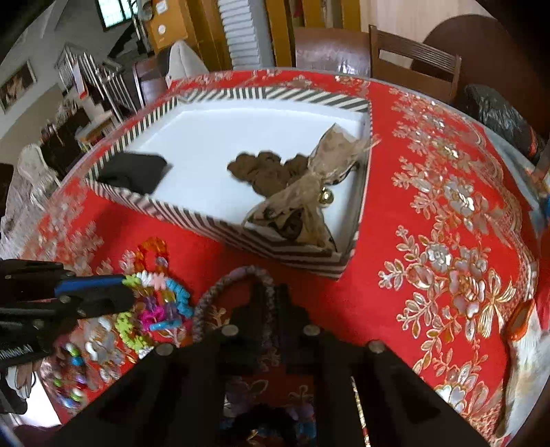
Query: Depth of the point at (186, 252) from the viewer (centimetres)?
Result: 16.2 centimeters
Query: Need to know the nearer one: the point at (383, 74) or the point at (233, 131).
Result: the point at (233, 131)
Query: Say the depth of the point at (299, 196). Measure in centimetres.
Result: 12.6 centimeters
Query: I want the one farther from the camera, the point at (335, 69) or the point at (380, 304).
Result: the point at (335, 69)
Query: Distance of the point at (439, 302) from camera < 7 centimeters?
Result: no
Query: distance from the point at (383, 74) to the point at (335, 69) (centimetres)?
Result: 22.8 centimeters
